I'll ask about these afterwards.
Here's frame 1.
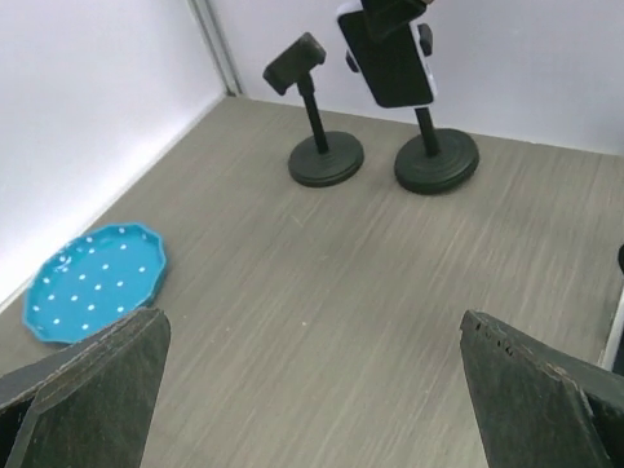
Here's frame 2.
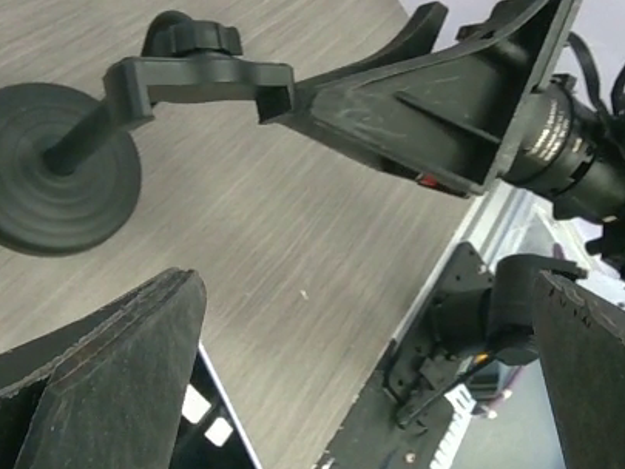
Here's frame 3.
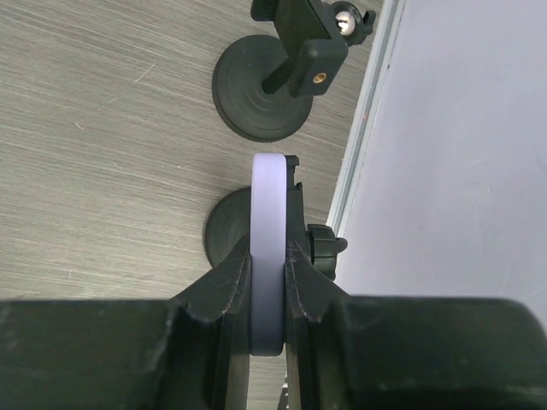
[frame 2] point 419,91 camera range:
23.9 cm.
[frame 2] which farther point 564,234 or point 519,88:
Point 564,234.
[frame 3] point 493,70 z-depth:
29.9 cm.
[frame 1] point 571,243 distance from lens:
55.4 cm.
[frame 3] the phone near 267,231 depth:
11.3 cm.
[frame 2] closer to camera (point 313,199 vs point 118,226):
Point 118,226.
